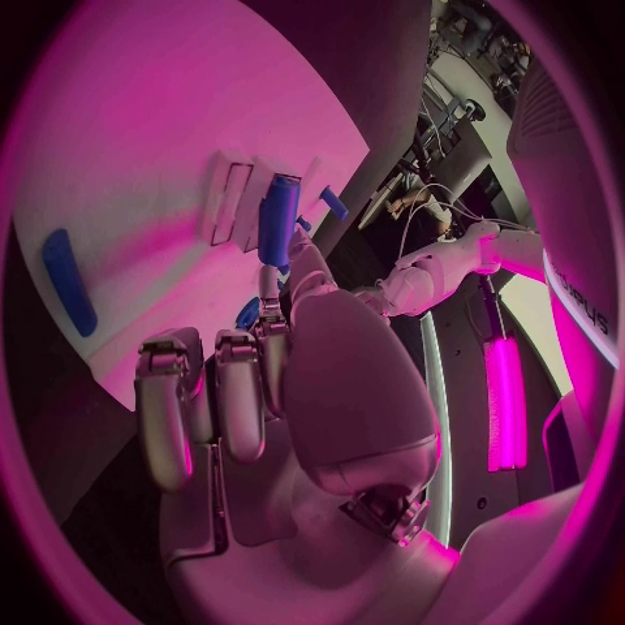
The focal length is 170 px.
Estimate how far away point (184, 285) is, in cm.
13.3
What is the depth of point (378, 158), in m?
0.32
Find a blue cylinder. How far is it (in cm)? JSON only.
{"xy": [279, 211], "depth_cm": 12.6}
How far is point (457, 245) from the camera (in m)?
0.34
